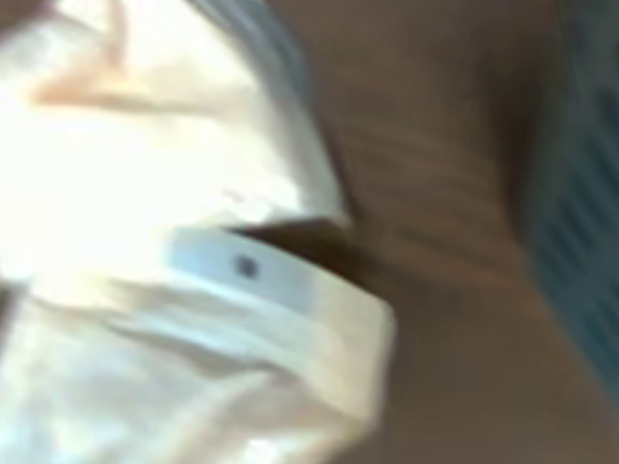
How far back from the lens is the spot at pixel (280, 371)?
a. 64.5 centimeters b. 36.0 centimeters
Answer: b
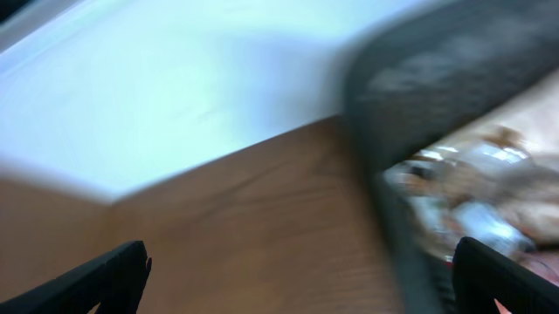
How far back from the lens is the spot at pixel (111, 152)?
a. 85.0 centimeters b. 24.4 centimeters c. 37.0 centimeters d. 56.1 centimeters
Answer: d
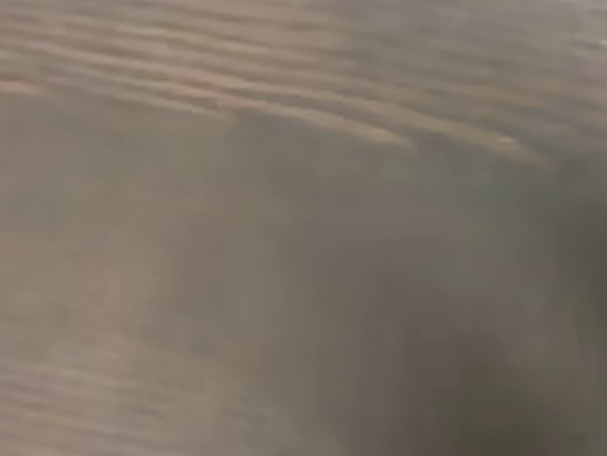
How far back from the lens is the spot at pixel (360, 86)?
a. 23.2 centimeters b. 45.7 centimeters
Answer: b
